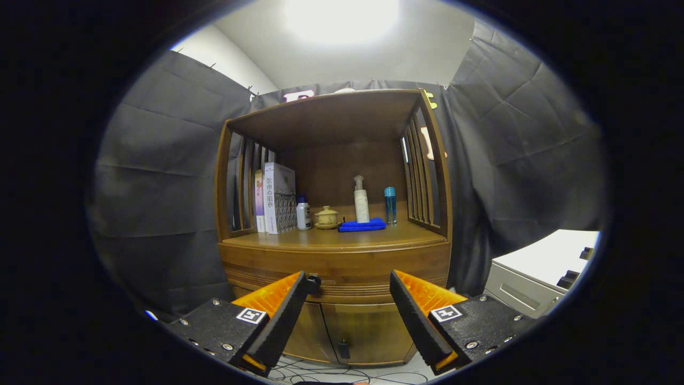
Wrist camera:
Prompt: What depth does the camera see the closed brown wooden drawer at x=342, y=267 at (meters)? Answer in JSON.
Response: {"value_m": 0.305}

Prompt: Report the depth value at the spot at pixel x=359, y=311. Answer in meters. Answer in JSON.
Response: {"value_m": 0.294}

Prompt: How far apart, point to point, are the spot at pixel x=402, y=150 and the closed brown wooden drawer at x=342, y=267 (meters)? Answer in JSON.
Response: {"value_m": 0.532}

Prompt: How far away does the spot at pixel x=402, y=156 sit from the point where this was shot (meters)? Answer in JSON.
Response: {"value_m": 0.654}

